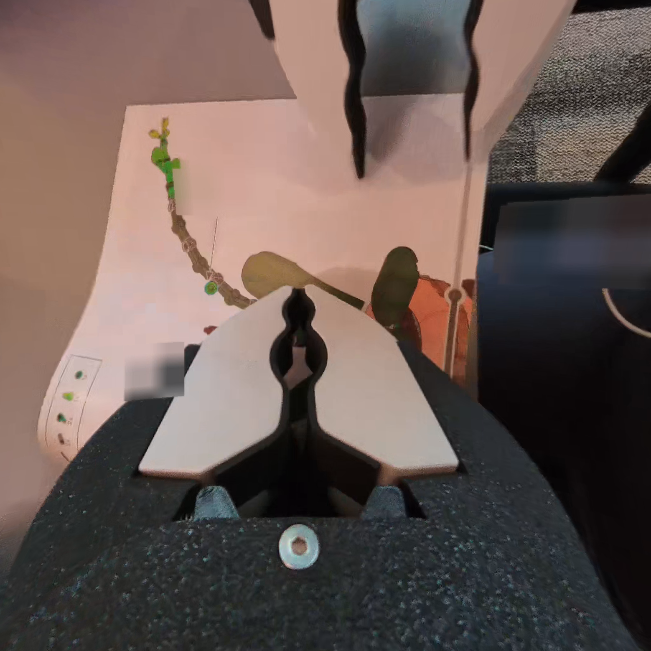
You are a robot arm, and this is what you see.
what depth is the white printed sheet at x=289, y=193 at
Report lengths in centimeters.
=> ~14.9 cm.
what depth is the orange round form at x=437, y=310 at
Report lengths in centimeters.
=> ~13.8 cm.
what depth is the darker green oval leaf at x=396, y=279 at
Report lengths in centimeters.
=> ~14.1 cm.
what depth is the surface at x=126, y=113 at
Report lengths in centimeters.
=> ~16.5 cm.
what depth is the surface at x=215, y=322 at
Report lengths in centimeters.
=> ~15.2 cm.
what depth is the surface at x=438, y=97 at
Report lengths in centimeters.
=> ~14.1 cm.
Work out whether the surface at x=346, y=197 or the surface at x=6, y=68 is the more distant one.
=> The surface at x=6, y=68.
Please compare the surface at x=582, y=308 and the surface at x=80, y=633 and say which is nearer to the camera.
=> The surface at x=80, y=633.
